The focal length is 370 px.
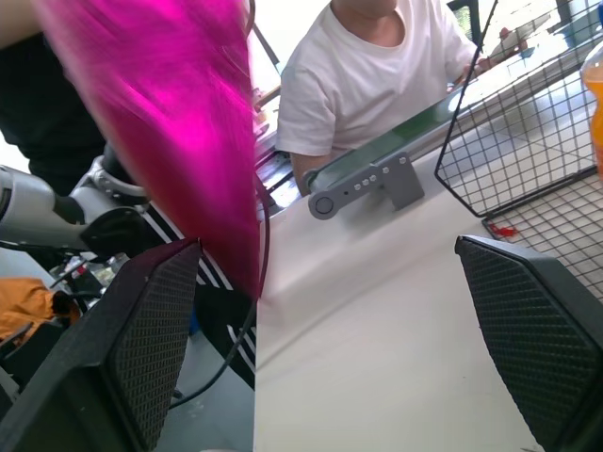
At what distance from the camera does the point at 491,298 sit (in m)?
0.09

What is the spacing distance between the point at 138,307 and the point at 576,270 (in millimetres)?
313

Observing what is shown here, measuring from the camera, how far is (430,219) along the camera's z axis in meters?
0.42

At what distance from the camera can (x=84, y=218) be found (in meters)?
0.36

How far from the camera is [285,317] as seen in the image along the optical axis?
16.44 inches

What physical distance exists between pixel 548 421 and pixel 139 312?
0.251ft

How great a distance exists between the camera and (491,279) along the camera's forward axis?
0.282ft

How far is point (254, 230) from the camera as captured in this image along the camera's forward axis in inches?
4.21

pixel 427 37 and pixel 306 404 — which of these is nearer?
pixel 306 404

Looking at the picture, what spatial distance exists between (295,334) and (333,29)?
0.67 meters

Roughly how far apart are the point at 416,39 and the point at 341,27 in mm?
180

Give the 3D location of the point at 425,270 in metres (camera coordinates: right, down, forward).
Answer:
(0.123, 0.044, 0.357)

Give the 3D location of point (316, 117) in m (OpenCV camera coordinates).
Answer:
(0.039, -0.238, 0.812)

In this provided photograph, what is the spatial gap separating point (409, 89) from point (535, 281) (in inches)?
34.15

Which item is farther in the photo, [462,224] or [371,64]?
[371,64]

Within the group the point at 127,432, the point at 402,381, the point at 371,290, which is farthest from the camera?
the point at 371,290

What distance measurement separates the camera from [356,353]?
12.59 inches

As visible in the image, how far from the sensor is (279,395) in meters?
0.33

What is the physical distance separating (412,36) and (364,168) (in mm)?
536

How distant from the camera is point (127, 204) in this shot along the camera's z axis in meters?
0.39

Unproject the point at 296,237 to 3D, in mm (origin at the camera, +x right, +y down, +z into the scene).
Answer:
(-3, 18, 567)

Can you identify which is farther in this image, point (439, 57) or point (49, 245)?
point (439, 57)

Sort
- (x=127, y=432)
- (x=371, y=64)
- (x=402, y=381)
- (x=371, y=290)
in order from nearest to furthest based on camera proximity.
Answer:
(x=127, y=432), (x=402, y=381), (x=371, y=290), (x=371, y=64)
